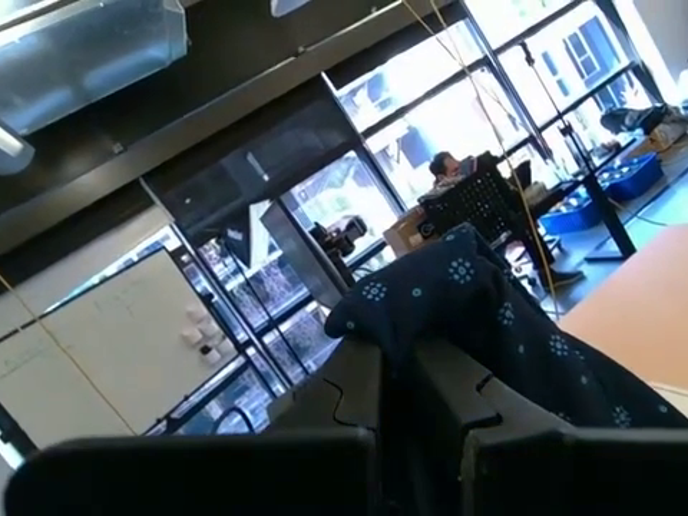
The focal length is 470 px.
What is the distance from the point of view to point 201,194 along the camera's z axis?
3.537 metres

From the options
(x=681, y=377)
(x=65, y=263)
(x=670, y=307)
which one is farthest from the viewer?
(x=65, y=263)

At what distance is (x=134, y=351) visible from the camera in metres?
2.827

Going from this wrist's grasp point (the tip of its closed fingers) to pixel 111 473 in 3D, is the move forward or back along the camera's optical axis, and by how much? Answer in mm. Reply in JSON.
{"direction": "back", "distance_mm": 74}

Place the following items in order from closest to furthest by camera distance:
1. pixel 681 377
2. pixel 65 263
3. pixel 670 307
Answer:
pixel 681 377 → pixel 670 307 → pixel 65 263

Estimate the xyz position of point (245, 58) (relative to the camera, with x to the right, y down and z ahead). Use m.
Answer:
(-0.770, -1.567, 3.649)

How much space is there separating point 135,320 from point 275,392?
3.526 feet

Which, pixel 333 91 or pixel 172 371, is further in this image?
pixel 333 91

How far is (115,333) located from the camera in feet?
9.174

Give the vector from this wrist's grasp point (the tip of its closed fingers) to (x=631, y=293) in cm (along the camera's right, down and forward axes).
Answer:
(70.5, 6.9, 103.5)

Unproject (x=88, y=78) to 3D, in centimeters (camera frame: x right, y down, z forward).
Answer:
(-160.5, -112.8, 291.7)

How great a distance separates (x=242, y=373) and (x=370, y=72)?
261.0cm

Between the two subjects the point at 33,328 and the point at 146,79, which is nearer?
the point at 33,328

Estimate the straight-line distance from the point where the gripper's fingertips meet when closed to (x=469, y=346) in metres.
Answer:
0.020

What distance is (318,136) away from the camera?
3805 millimetres

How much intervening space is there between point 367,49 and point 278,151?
1194mm

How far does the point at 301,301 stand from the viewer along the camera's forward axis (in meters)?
3.473

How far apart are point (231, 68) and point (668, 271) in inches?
132.25

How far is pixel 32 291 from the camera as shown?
318.7cm

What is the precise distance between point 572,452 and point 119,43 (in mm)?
3365

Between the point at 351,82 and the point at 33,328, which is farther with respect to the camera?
the point at 351,82

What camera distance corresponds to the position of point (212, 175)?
3569 mm

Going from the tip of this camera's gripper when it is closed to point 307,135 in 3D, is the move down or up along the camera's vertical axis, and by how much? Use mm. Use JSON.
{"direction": "up", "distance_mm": 1012}

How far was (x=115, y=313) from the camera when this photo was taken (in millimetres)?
2823

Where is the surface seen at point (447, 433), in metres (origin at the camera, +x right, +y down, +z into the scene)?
(0.015, 0.025, 0.066)

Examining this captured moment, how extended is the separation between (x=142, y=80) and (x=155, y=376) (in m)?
2.153

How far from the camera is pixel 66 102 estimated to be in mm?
3003
